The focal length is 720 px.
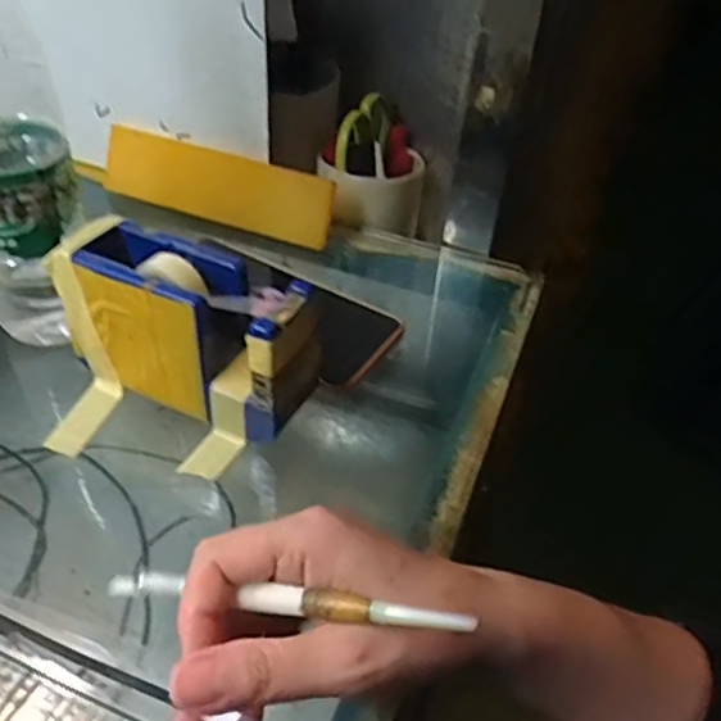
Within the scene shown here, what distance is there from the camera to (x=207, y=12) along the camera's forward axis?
0.481m

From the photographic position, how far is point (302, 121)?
23.39 inches

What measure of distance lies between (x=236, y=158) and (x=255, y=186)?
0.085 ft

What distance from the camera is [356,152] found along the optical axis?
1.834 ft

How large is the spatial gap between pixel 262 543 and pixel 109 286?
16.8 cm

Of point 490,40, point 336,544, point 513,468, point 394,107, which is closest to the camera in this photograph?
point 336,544

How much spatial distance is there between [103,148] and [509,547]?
2.770 ft

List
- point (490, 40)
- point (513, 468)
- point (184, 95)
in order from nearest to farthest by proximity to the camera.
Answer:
1. point (490, 40)
2. point (184, 95)
3. point (513, 468)

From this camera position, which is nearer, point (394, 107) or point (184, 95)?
point (184, 95)

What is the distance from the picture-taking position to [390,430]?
62.2 centimetres

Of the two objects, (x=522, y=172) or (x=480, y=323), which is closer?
(x=480, y=323)

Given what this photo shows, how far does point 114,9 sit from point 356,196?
21.7 centimetres

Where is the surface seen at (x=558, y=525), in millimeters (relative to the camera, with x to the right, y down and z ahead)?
(298, 248, 1084)

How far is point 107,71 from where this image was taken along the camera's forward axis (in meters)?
0.547

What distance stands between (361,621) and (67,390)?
12.18 inches

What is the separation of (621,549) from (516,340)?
71.4 centimetres

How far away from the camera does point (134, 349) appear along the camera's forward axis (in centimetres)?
38.0

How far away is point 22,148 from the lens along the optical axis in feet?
1.356

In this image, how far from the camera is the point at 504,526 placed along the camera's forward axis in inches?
44.35

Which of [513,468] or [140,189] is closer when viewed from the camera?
[140,189]

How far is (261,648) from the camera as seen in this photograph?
236 millimetres

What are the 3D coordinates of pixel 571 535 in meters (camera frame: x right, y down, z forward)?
(0.318, 0.264, 1.085)

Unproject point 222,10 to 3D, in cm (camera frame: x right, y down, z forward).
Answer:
(-9.1, -22.9, 47.3)
